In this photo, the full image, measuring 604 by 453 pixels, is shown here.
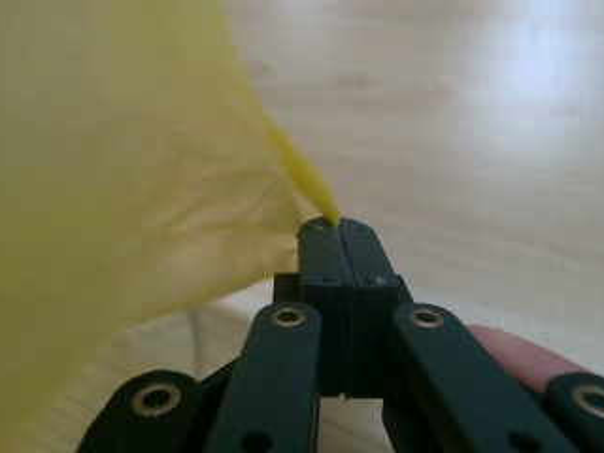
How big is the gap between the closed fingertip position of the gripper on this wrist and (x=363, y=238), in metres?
0.02

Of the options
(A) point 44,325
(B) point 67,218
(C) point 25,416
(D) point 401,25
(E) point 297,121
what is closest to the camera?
(C) point 25,416

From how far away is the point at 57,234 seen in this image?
14.4 centimetres

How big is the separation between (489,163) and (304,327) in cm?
11.8

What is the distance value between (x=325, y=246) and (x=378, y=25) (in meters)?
0.16

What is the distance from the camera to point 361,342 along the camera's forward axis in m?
0.08

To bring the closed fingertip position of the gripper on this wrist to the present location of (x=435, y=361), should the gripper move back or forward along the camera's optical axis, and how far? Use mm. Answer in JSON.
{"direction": "back", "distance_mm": 53}

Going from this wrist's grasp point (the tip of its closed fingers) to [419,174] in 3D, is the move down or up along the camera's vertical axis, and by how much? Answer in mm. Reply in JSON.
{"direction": "up", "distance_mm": 26}

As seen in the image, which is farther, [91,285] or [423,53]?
[423,53]

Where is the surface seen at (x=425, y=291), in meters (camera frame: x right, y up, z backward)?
(0.039, -0.021, -0.130)

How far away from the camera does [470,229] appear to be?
13.9cm

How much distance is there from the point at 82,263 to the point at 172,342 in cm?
5.0

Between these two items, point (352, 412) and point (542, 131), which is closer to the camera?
point (352, 412)

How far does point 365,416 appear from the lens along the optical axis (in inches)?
4.34

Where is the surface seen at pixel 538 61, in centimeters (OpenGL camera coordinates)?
(10.4, 7.3, -18.0)

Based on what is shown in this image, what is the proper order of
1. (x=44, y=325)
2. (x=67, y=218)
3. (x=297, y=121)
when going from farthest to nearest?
(x=297, y=121) → (x=67, y=218) → (x=44, y=325)

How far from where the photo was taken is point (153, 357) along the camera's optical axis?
113 mm

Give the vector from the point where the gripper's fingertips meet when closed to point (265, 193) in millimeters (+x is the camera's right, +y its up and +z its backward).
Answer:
(-21, 18, -30)

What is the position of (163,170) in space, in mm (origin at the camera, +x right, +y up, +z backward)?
(-53, 21, -155)

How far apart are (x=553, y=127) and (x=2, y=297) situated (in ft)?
0.67

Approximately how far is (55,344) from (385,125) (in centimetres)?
14.2

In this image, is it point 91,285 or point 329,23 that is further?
point 329,23

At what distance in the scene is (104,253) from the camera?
14.2cm

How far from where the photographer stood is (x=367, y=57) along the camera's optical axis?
0.20 m

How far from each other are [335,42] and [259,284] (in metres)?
0.14

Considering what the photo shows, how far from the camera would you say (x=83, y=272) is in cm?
13.8

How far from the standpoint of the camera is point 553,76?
0.571ft
